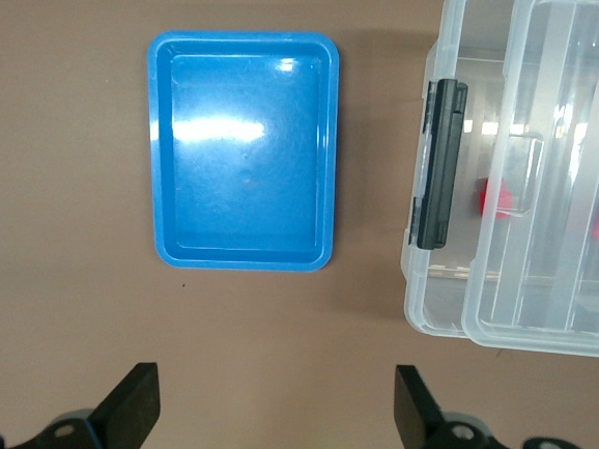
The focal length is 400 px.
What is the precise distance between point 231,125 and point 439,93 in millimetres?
302

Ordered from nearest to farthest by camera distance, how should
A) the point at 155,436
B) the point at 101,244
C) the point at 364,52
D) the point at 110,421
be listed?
the point at 110,421 < the point at 364,52 < the point at 101,244 < the point at 155,436

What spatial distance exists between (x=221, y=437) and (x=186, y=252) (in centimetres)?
33.1

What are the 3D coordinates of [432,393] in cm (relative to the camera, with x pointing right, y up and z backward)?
(21.9, -27.8, -64.9)

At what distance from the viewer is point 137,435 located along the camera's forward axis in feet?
0.429

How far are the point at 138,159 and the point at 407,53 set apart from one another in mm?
420

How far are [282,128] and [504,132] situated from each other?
298mm

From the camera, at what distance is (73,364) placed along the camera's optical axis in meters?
0.663

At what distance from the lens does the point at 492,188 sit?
427 mm

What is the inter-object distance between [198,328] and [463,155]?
48.9 centimetres

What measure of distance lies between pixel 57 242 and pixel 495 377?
73.6 cm

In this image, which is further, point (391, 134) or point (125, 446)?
point (391, 134)

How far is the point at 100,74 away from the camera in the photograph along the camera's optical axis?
58.6cm

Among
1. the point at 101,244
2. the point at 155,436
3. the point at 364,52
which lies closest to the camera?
the point at 364,52

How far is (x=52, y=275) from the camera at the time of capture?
2.096 feet

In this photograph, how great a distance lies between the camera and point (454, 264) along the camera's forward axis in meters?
0.614

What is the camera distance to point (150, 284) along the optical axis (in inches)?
25.01

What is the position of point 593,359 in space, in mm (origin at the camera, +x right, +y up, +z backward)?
(472, -217, -631)

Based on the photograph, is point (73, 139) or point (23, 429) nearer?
point (73, 139)

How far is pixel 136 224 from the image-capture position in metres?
0.620

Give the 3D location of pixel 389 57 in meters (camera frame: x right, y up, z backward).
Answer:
(0.126, 0.235, -0.569)

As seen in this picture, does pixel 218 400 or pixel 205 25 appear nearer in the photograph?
pixel 205 25

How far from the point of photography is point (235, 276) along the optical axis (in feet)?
2.061
